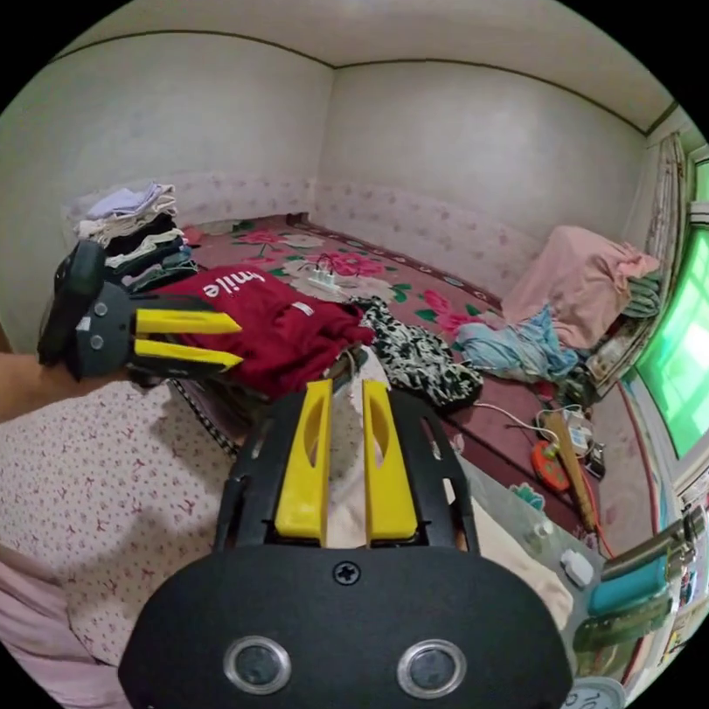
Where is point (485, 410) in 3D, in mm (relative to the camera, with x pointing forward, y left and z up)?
(878, -522, -208)

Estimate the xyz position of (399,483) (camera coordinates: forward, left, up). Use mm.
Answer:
(68, -14, -39)

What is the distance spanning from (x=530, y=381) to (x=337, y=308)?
3.939 feet

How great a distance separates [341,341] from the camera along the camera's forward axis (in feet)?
1.093

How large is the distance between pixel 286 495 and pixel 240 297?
36.6 cm

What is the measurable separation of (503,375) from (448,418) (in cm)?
50.7

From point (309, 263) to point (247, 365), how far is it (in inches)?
66.92

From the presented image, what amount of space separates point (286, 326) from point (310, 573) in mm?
305

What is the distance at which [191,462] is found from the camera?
426mm

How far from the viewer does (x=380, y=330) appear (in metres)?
0.996

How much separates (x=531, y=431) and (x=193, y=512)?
114.9 centimetres

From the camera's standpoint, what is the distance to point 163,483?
368mm

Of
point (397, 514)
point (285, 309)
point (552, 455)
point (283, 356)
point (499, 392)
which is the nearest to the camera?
point (397, 514)

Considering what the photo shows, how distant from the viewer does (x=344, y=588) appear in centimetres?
3.6

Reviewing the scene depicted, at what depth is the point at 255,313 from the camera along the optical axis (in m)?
0.340

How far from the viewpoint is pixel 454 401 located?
0.798 meters

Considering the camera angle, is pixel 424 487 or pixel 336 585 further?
pixel 424 487

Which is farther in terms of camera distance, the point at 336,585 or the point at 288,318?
the point at 288,318

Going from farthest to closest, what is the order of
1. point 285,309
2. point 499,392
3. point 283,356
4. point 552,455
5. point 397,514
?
point 499,392, point 552,455, point 285,309, point 283,356, point 397,514

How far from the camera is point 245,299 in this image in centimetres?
36.3

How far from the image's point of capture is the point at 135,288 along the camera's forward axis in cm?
61.7

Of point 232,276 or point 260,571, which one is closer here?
point 260,571

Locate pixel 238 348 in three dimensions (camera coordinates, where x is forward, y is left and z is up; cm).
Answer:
(28.8, 14.5, 1.0)
